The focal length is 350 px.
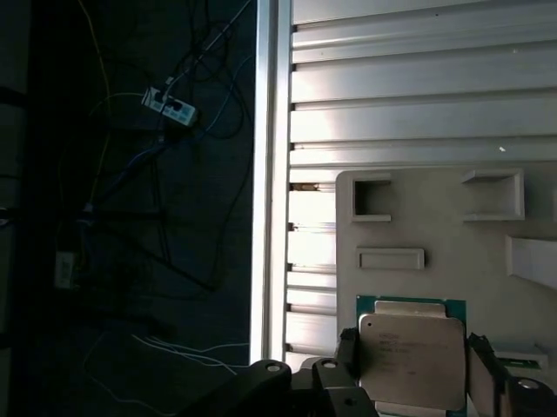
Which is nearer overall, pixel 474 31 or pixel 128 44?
pixel 474 31

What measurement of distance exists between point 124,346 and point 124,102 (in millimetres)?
915

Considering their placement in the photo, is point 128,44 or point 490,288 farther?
point 128,44

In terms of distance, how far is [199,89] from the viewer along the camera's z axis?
1.20m

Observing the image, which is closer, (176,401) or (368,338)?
(368,338)

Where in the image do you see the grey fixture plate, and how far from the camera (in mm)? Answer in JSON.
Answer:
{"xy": [435, 235], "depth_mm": 262}

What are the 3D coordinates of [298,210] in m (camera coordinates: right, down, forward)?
(0.019, -0.004, 0.301)

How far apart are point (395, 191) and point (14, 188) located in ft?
5.06

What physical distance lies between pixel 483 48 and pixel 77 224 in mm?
1452

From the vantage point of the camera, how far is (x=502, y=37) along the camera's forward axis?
261 mm

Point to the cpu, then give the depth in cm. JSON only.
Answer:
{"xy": [411, 354], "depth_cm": 14.5}

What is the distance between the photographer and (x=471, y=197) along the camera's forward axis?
0.841 ft

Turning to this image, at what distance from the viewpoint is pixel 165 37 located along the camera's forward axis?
1.24 m

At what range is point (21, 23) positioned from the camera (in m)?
1.34

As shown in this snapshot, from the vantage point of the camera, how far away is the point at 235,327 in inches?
44.98

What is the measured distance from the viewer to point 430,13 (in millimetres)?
276

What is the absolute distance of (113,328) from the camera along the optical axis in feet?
4.22

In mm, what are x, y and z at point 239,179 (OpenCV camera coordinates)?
(-125, -120, 1152)

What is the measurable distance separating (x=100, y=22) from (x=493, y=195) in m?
1.56
